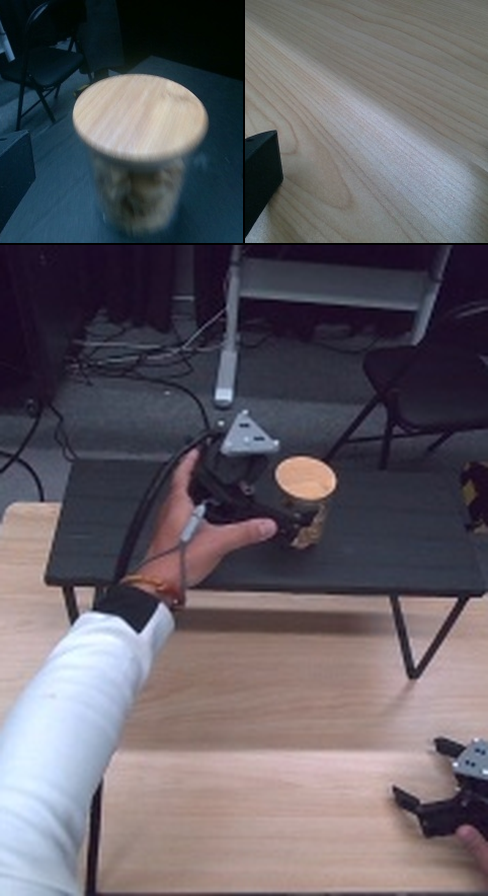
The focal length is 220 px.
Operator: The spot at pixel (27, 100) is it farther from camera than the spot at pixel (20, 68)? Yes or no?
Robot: yes
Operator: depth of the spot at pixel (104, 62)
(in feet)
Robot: 4.3
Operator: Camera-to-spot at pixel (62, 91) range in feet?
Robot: 5.5
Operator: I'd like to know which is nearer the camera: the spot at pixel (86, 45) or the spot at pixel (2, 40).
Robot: spot at pixel (86, 45)
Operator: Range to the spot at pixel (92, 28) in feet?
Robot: 3.9
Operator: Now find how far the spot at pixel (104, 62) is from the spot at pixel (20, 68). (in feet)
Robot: 1.5
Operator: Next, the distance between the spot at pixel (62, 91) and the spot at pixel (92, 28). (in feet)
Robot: 2.1
